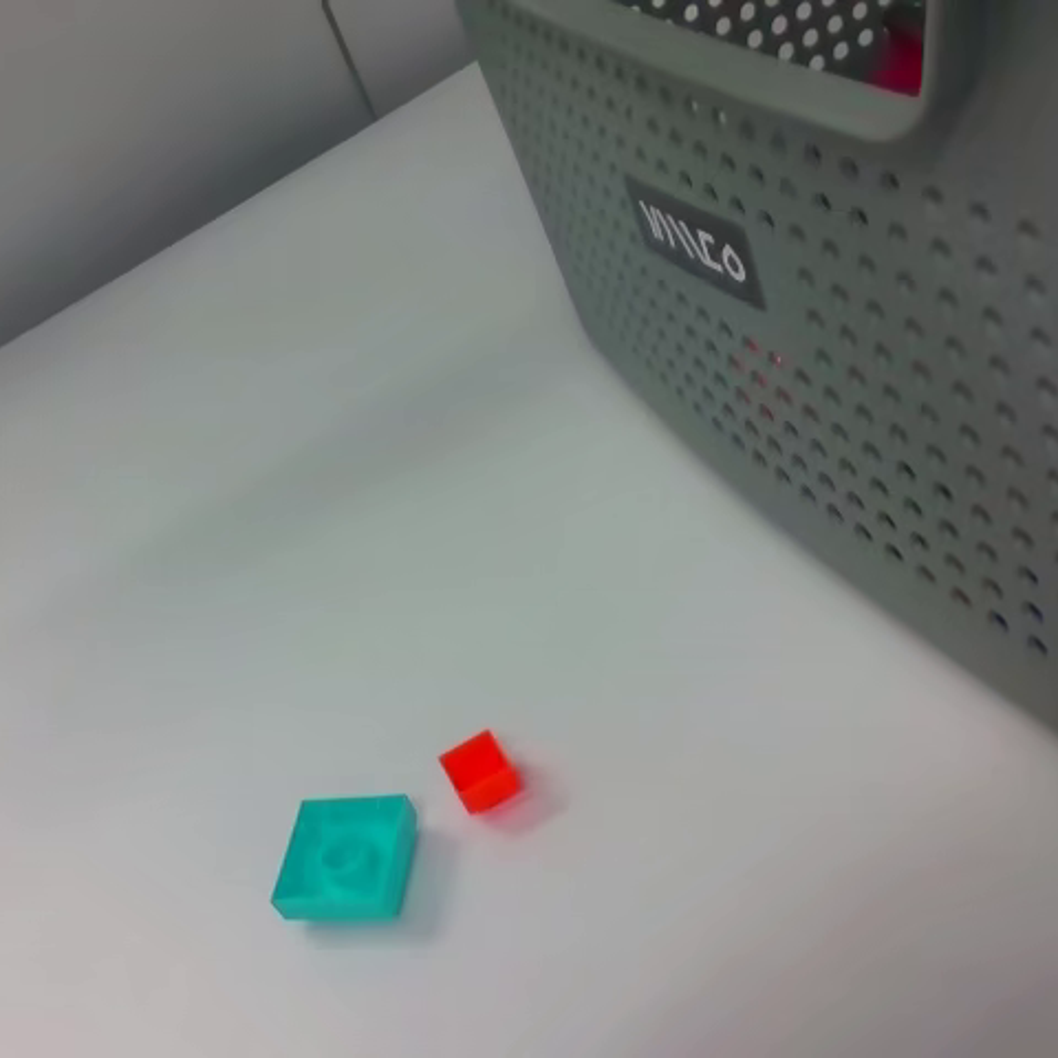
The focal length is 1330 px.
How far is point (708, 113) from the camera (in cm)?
26.4
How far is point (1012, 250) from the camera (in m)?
0.207
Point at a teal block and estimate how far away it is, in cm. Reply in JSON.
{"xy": [351, 856], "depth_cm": 33.8}
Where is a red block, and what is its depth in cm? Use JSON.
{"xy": [483, 768], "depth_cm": 34.0}
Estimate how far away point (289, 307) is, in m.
0.596
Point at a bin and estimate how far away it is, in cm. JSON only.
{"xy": [843, 331], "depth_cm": 26.6}
